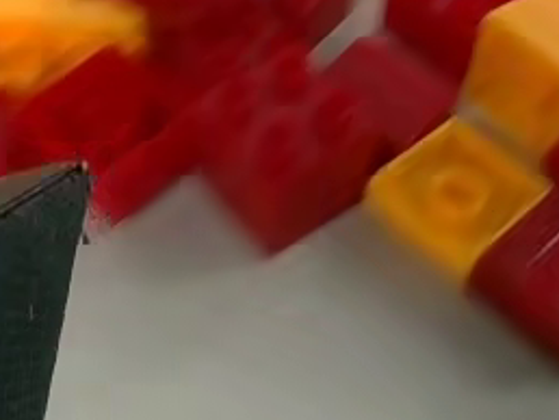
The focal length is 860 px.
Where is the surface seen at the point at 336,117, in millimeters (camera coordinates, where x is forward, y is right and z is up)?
(198, 13, 22)

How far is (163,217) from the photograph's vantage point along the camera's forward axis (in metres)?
0.215

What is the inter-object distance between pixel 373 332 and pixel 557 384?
4.1 cm

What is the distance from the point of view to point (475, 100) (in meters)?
0.233

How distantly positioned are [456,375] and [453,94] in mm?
73

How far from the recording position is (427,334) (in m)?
0.195

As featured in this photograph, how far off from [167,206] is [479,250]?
78 millimetres

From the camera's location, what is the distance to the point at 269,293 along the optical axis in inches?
7.96

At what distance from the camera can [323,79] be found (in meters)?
0.207

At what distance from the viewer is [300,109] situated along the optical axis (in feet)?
0.658

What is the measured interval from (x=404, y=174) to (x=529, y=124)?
4.0 cm

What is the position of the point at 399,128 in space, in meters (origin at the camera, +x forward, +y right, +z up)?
(0.212, 0.030, 0.021)

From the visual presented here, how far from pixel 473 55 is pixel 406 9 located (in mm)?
25

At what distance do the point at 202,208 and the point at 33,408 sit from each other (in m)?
0.133

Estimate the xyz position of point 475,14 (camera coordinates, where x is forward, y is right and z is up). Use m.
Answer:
(0.227, 0.053, 0.053)

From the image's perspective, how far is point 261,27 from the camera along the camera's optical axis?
22.5 cm

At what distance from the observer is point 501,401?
18.3 cm

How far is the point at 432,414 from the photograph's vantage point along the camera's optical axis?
182 mm
